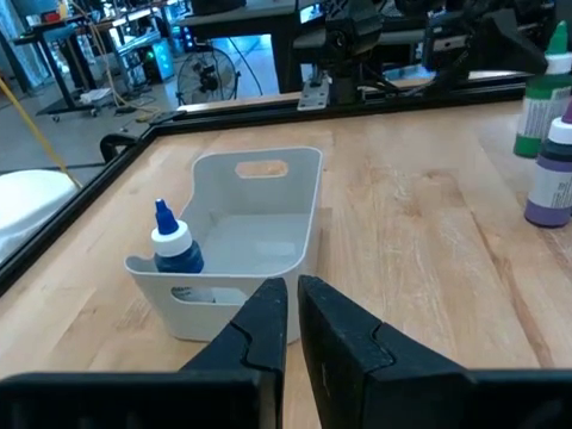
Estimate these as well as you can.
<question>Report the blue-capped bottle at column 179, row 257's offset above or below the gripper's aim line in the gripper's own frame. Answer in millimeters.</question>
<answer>Move 66 millimetres down.</answer>
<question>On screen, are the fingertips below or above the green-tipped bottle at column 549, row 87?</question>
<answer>In the image, the fingertips are below the green-tipped bottle at column 549, row 87.</answer>
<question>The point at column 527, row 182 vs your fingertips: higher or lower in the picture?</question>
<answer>The point at column 527, row 182 is higher in the picture.</answer>
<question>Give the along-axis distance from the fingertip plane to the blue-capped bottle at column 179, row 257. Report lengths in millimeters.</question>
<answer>156 millimetres in the pointing direction.</answer>
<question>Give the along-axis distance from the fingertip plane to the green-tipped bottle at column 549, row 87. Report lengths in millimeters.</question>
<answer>277 millimetres in the pointing direction.</answer>
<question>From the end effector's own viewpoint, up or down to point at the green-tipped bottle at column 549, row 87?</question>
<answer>Nudge it up.</answer>
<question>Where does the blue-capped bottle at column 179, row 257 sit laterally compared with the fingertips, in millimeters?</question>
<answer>Close to 63 millimetres left.</answer>
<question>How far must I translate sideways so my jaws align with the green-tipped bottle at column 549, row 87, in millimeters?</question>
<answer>Roughly 263 millimetres right.</answer>
